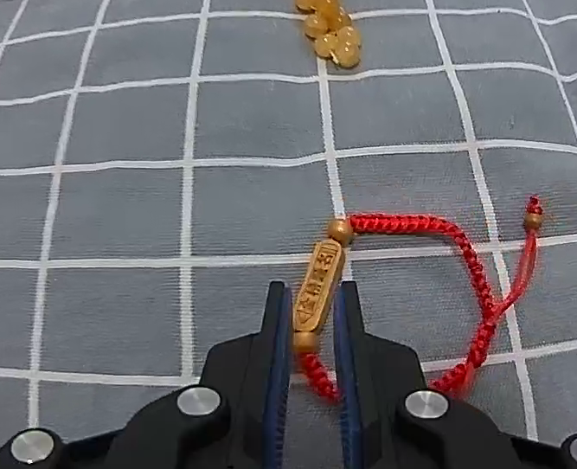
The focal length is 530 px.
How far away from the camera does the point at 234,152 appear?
18.1 cm

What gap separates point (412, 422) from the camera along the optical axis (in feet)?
0.236

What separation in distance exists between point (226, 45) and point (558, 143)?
0.442ft

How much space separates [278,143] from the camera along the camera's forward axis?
18.2 centimetres

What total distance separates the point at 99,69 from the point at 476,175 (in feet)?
0.496

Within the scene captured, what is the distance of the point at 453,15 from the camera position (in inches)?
8.18

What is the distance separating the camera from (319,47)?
19.9 centimetres

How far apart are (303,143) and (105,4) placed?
122 millimetres

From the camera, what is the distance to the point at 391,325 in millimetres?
154

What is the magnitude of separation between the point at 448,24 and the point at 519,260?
0.107 meters

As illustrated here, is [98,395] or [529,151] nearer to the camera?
[98,395]

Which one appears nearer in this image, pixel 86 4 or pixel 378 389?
pixel 378 389

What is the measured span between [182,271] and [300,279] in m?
0.037

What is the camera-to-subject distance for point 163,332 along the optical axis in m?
0.156

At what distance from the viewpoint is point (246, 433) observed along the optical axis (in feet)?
0.244

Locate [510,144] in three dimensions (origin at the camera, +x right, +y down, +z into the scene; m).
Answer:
(0.079, -0.031, 0.177)

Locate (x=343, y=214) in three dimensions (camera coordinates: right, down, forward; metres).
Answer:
(0.018, -0.006, 0.170)

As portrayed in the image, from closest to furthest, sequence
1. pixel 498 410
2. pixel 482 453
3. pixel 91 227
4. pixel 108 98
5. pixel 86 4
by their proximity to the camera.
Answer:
1. pixel 482 453
2. pixel 498 410
3. pixel 91 227
4. pixel 108 98
5. pixel 86 4

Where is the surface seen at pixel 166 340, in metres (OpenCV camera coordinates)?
(-0.036, 0.032, 0.155)

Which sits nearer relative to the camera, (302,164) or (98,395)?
(98,395)

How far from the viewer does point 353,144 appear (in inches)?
7.10

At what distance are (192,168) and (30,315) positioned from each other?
0.243 feet

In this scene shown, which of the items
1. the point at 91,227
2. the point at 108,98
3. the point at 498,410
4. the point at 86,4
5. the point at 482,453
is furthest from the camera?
the point at 86,4
